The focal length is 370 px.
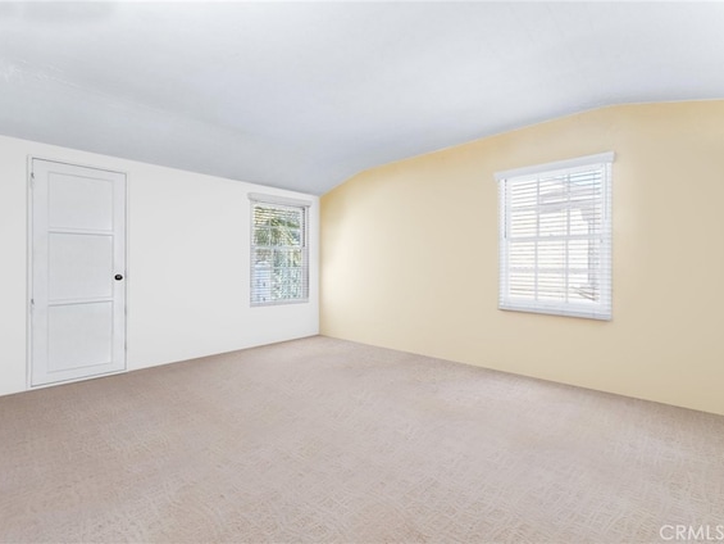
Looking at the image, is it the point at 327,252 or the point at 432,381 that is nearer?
the point at 432,381

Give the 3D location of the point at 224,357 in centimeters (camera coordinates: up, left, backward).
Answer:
(-105, 168, -466)

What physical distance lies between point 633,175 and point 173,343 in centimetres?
498

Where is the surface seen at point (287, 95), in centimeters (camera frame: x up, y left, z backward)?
(140, 58, -299)

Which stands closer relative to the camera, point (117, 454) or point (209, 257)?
point (117, 454)

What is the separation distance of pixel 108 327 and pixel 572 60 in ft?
15.6

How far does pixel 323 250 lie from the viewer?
5965 mm

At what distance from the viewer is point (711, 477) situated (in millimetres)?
1953

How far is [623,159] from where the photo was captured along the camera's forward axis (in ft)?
10.4

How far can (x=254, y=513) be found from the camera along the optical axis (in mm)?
1752

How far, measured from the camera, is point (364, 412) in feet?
9.63

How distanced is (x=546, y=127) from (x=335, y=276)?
3444 millimetres

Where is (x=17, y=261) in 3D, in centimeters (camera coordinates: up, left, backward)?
(10, 306, -344)

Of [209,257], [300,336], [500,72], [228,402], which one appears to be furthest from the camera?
[300,336]

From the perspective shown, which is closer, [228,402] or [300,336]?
[228,402]

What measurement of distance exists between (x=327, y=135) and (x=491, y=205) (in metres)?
1.90

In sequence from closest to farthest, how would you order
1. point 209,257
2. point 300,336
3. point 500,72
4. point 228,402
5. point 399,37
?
point 399,37, point 500,72, point 228,402, point 209,257, point 300,336

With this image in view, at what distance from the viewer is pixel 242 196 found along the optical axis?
5.00m

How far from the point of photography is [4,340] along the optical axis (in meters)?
3.39

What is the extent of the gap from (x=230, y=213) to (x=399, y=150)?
229 cm

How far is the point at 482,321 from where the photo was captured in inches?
163

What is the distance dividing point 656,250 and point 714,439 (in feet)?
4.68

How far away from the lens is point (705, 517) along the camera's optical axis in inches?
65.2
